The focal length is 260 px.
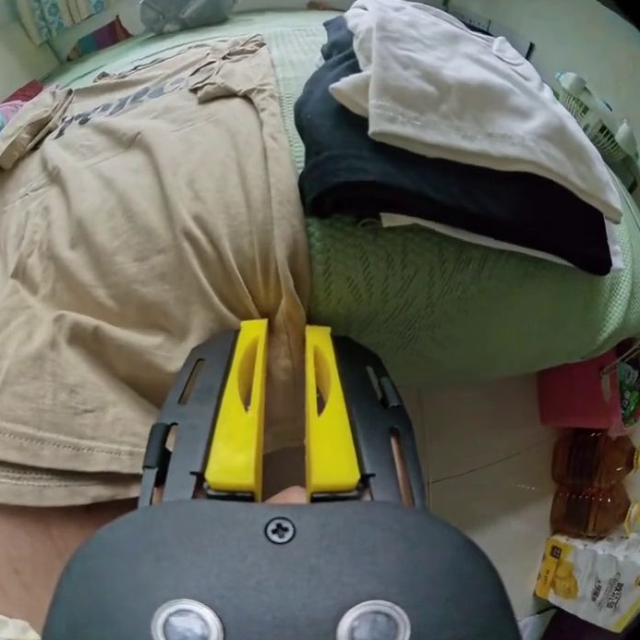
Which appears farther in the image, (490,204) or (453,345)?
(453,345)

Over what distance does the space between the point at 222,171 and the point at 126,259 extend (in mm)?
103

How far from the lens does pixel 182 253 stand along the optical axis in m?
0.160

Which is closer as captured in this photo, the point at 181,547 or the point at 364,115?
the point at 181,547

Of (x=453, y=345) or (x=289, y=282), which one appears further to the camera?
(x=453, y=345)

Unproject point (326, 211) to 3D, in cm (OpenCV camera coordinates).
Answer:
(0.5, -6.9, 15.9)

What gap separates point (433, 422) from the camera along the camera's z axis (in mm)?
673

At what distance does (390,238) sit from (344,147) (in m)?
0.069

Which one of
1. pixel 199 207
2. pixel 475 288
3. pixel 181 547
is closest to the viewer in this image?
pixel 181 547

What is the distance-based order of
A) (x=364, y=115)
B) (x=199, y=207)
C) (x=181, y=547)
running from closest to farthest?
(x=181, y=547)
(x=364, y=115)
(x=199, y=207)

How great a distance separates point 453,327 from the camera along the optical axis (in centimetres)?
20.1

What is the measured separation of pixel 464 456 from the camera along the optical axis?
645mm

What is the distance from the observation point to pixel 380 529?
42mm

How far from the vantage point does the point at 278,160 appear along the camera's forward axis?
0.565 ft

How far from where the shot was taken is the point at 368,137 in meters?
0.142

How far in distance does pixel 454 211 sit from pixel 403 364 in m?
0.125

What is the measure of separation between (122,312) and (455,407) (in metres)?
0.819

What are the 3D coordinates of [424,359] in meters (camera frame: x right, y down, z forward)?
(0.090, 0.033, 0.212)

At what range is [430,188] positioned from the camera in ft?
0.463

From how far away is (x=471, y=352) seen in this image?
218 mm

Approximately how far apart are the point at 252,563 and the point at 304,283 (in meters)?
0.154

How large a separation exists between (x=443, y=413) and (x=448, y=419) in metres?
0.025

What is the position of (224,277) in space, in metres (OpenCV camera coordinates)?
(-0.063, -0.029, 0.162)
